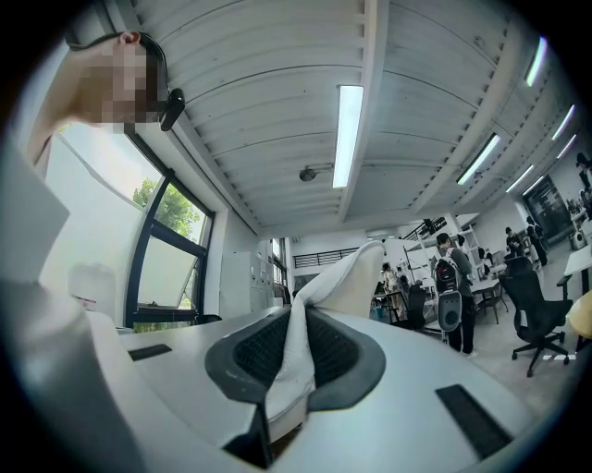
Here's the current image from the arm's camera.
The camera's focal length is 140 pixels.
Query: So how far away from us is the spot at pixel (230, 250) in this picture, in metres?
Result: 1.981
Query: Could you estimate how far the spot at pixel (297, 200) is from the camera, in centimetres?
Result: 254.9
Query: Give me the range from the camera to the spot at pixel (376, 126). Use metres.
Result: 1.288
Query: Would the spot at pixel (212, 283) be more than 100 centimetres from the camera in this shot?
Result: Yes.
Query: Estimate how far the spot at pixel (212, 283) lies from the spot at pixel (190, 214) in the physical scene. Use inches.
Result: 39.7
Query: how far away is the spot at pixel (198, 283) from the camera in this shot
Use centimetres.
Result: 156.4
